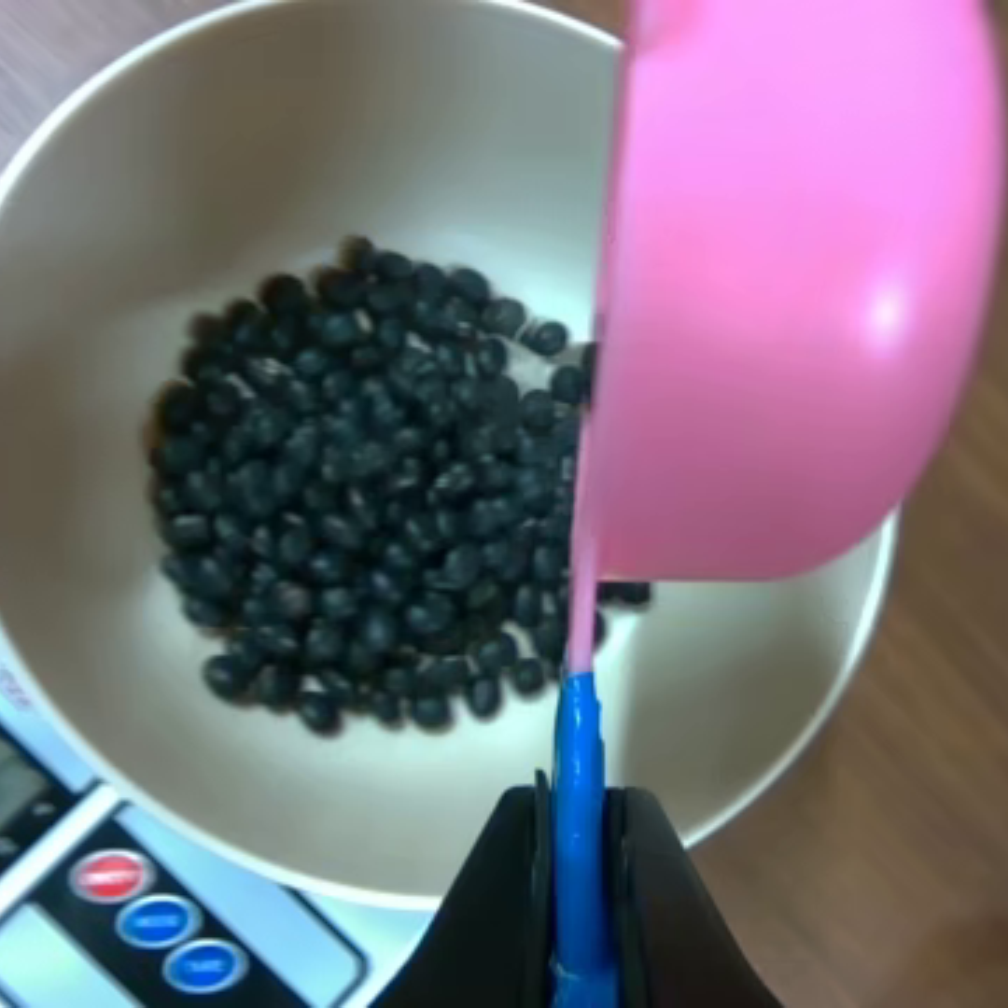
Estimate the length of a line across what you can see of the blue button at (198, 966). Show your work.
Physical span ≈ 1.7 cm
Opposite edges: (166, 966), (245, 966)
Span in pixels = 245 - 166 = 79 px
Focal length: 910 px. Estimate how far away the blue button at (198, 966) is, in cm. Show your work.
Depth = focal length × physical span / span in pixels = 910 × 1.7 / 79 = 19.6 cm
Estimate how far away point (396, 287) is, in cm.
22.1
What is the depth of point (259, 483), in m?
0.192
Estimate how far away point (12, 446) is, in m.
0.148
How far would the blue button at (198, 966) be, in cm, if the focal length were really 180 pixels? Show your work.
Depth = focal length × physical span / span in pixels = 180 × 1.7 / 79 = 3.9 cm
